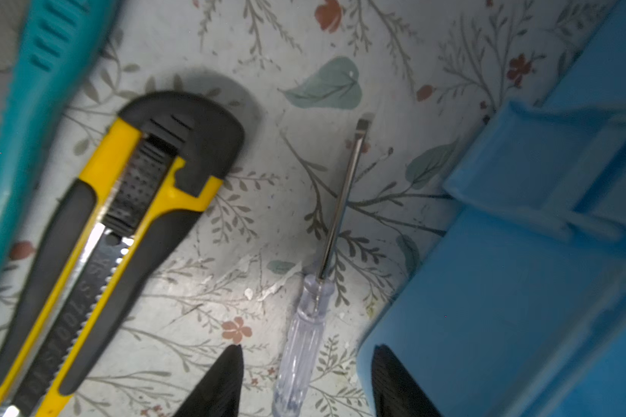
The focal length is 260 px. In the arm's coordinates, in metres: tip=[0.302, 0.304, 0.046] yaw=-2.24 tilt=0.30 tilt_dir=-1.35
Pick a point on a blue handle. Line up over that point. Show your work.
Blue handle: pixel (69, 17)
Where the gripper would land: (292, 302)
Offset right in the picture ≈ -0.068 m
Offset up in the picture ≈ 0.107 m
Picture right, in the arm's axes = (cos(yaw), sin(yaw)) = (cos(-2.24), sin(-2.24)) = (-0.620, -0.784)
Picture up, in the arm's axes = (-sin(yaw), cos(yaw)) = (0.784, -0.620)
Move = offset right × picture right + offset up × picture up = -0.068 × (-0.620, -0.784) + 0.107 × (0.784, -0.620) = (0.126, -0.013) m
Goal = tip + move = (0.302, 0.304) + (0.126, -0.013) = (0.428, 0.291) m
Distance to move = √(0.126² + (-0.013)²) = 0.127 m
Lined up before the move (within 0.02 m)? 0.127 ≥ 0.02, so no
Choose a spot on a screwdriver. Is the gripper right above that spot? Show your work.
Screwdriver: pixel (318, 288)
Where the gripper would land: (292, 302)
Offset right in the picture ≈ 0.014 m
Offset up in the picture ≈ 0.006 m
Picture right, in the arm's axes = (cos(yaw), sin(yaw)) = (cos(-2.24), sin(-2.24)) = (-0.620, -0.784)
Picture up, in the arm's axes = (-sin(yaw), cos(yaw)) = (0.784, -0.620)
Move = offset right × picture right + offset up × picture up = 0.014 × (-0.620, -0.784) + 0.006 × (0.784, -0.620) = (-0.004, -0.015) m
Goal = tip + move = (0.302, 0.304) + (-0.004, -0.015) = (0.298, 0.289) m
Distance to move = √((-0.004)² + (-0.015)²) = 0.016 m
Lined up (within 0.02 m)? 0.016 < 0.02, so yes
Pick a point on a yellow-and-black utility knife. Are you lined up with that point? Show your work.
Yellow-and-black utility knife: pixel (145, 187)
Where the gripper would land: (292, 302)
Offset right in the picture ≈ -0.052 m
Offset up in the picture ≈ 0.059 m
Picture right, in the arm's axes = (cos(yaw), sin(yaw)) = (cos(-2.24), sin(-2.24)) = (-0.620, -0.784)
Picture up, in the arm's axes = (-sin(yaw), cos(yaw)) = (0.784, -0.620)
Move = offset right × picture right + offset up × picture up = -0.052 × (-0.620, -0.784) + 0.059 × (0.784, -0.620) = (0.078, 0.004) m
Goal = tip + move = (0.302, 0.304) + (0.078, 0.004) = (0.380, 0.308) m
Distance to move = √(0.078² + 0.004²) = 0.078 m
Lined up (within 0.02 m)? 0.078 ≥ 0.02, so no
